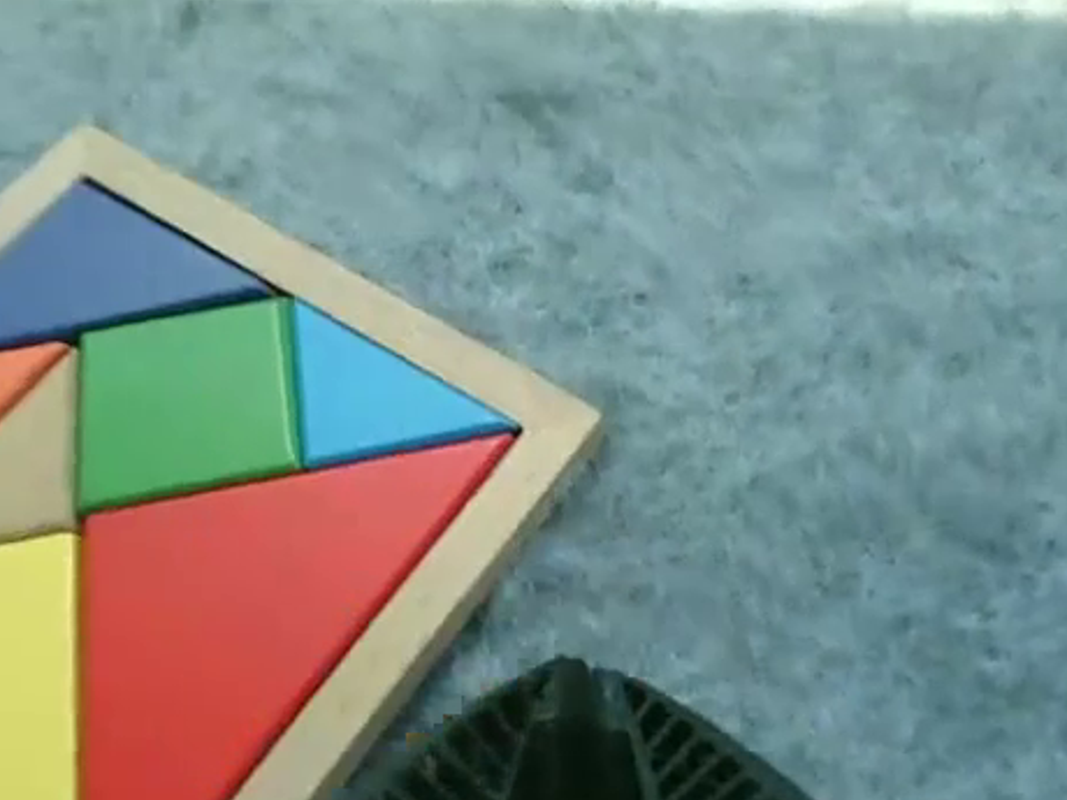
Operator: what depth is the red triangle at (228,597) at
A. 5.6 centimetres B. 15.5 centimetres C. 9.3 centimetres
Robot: B
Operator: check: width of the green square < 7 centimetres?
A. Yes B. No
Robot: A
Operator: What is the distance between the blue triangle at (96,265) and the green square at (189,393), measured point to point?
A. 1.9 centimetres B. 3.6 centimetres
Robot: B
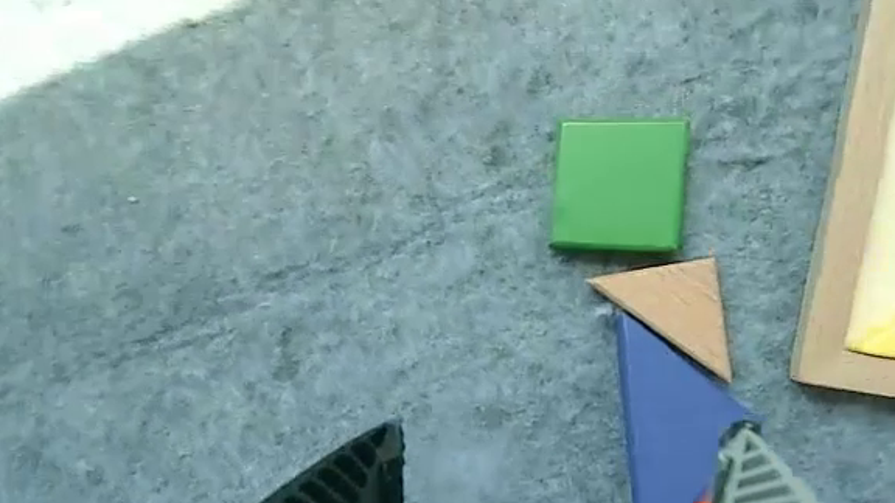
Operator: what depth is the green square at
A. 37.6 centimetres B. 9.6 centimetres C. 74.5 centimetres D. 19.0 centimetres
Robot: D
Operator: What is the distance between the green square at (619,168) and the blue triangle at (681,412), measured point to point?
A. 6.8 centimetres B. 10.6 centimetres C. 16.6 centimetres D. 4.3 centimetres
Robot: A
